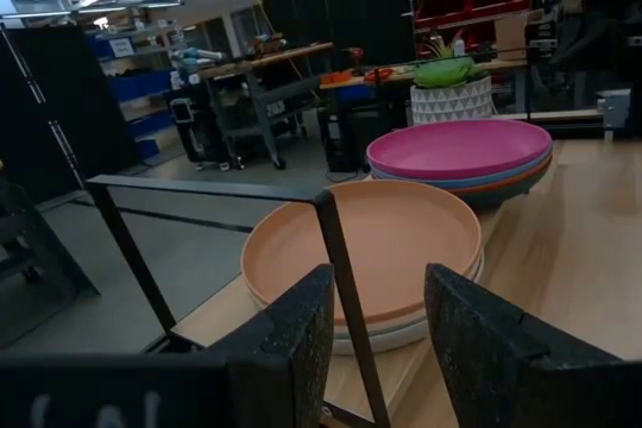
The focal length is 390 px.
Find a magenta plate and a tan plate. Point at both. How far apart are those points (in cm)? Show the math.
Magenta plate: at (465, 149), depth ≈ 46.5 cm
Tan plate: at (410, 225), depth ≈ 34.6 cm
Difference across the image ≈ 12.3 cm
Depth difference = 46.5 − 34.6 = 11.9 cm
Distance = √(difference across the image² + depth difference²) = √(12.3² + 11.9²) = 17.1 cm
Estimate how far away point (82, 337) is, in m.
1.982
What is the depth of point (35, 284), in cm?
265.7
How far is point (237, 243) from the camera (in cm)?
264.2
